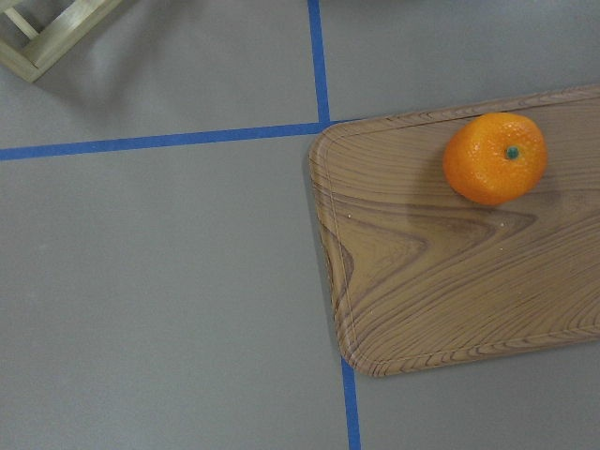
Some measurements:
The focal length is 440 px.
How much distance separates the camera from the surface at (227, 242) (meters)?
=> Maybe 0.379 meters.
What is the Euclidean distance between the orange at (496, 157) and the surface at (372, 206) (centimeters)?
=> Just about 10.3 centimeters.
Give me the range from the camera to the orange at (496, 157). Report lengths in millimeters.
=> The depth is 324 millimeters.
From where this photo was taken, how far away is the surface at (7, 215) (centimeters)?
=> It's about 37.9 centimeters away.
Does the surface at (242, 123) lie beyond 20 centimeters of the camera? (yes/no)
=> yes
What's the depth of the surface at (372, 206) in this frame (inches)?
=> Estimated at 14.7 inches.
